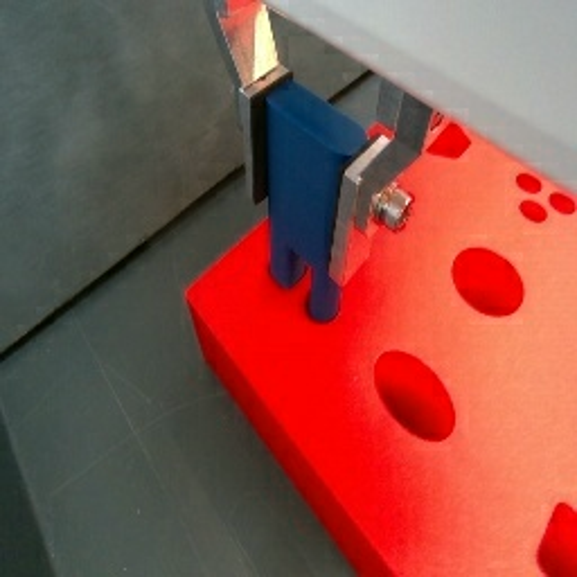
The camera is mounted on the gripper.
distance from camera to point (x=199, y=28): 0.278 m.
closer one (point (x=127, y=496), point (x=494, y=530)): Point (x=494, y=530).
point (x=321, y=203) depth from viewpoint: 0.131 m.
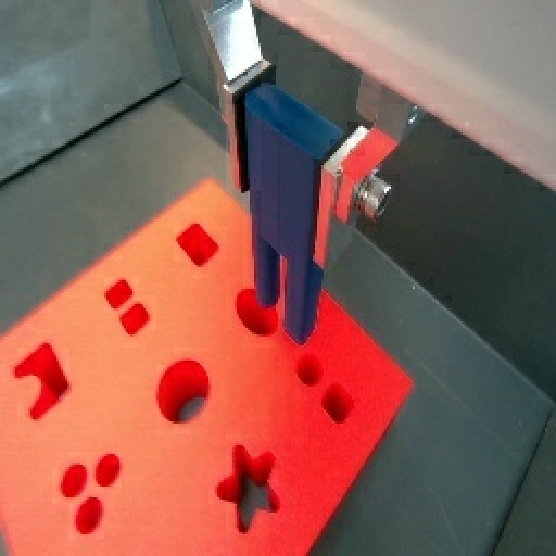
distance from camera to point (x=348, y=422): 0.221 m.
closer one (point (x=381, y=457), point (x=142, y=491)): Point (x=142, y=491).
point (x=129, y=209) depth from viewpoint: 0.387 m.
